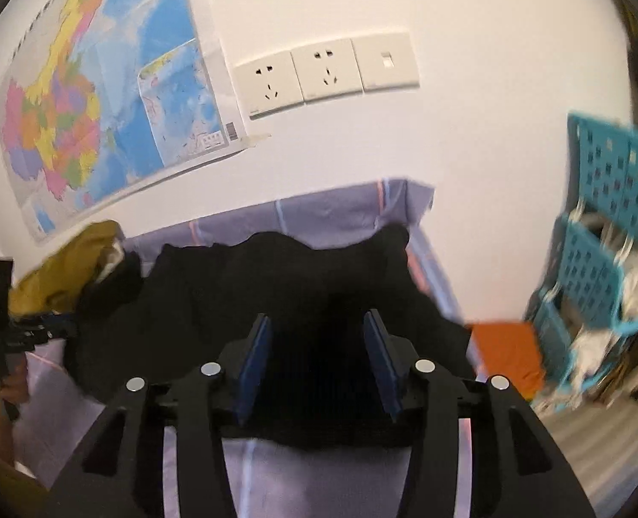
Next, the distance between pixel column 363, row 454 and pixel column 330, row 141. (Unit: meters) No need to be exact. roughly 0.38 m
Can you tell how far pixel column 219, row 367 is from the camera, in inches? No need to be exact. Roughly 3 in from the viewpoint.
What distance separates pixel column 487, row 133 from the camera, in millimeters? It's about 327 mm away.
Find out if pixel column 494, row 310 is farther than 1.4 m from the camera No.
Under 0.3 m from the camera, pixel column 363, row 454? Yes.
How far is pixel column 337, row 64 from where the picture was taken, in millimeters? I'd estimate 290 mm.
